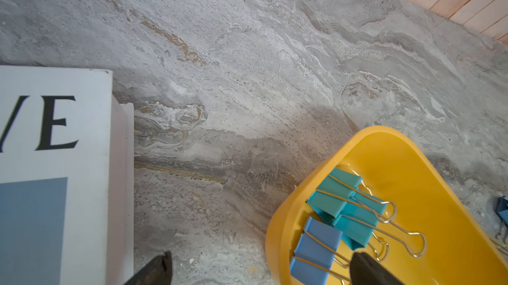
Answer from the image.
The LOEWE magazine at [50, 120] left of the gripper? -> yes
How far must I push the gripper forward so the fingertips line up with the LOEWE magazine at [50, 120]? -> 4.2 cm
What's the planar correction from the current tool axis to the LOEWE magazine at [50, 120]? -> 12.1 cm left and 5.4 cm up
